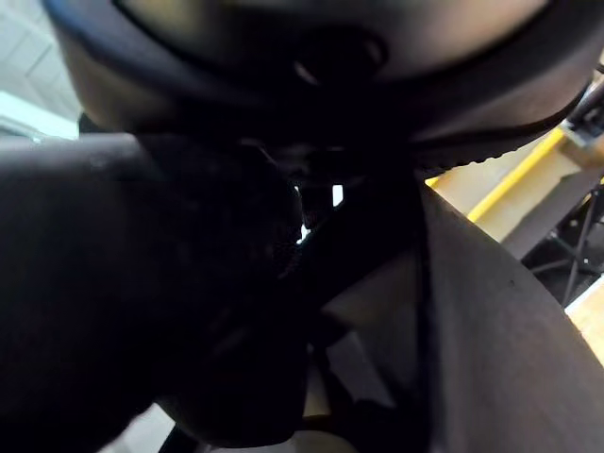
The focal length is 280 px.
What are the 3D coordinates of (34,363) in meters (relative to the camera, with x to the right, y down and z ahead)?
(-0.040, 0.019, 0.041)

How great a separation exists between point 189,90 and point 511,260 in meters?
0.089

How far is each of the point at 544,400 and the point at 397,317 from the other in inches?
1.37

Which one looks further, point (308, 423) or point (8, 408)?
point (308, 423)

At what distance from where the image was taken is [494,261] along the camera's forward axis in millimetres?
74

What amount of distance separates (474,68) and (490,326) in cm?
5.1

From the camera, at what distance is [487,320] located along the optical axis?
62mm

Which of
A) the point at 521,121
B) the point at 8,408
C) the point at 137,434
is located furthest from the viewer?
the point at 137,434

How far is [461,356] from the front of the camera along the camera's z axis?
56 mm

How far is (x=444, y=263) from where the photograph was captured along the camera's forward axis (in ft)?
0.210

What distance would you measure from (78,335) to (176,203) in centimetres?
2.5

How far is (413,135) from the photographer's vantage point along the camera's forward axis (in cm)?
6.0

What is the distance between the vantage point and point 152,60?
0.153ft

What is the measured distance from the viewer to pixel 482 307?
0.206ft

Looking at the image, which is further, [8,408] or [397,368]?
[397,368]

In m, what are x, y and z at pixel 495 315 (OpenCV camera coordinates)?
(0.042, 0.019, 0.064)

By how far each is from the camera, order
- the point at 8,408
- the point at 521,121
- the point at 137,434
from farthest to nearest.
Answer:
the point at 137,434 → the point at 521,121 → the point at 8,408

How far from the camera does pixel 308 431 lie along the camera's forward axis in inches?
2.63

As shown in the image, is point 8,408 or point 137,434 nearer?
point 8,408

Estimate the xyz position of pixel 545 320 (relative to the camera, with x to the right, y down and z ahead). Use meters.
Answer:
(0.059, 0.022, 0.071)

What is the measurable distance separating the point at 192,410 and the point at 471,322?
0.058 m

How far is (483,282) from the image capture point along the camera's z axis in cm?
6.7

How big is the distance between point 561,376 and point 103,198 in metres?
0.099
